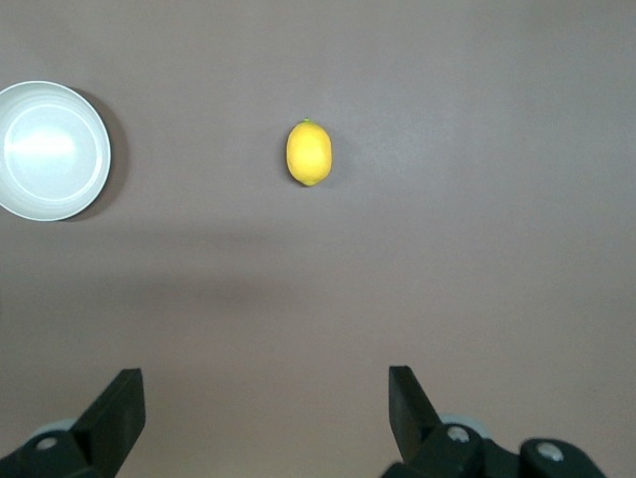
How far apart sideways are the gripper tips and the lemon near x=309, y=153, and in what direction? Right 35 millimetres.
Robot self-check: advance 730 millimetres in gripper direction; still short of the lemon near x=309, y=153? Return a boolean. False
Seen from my wrist camera, is the lemon near x=309, y=153 above or below my line, and how far? Up 102 millimetres.
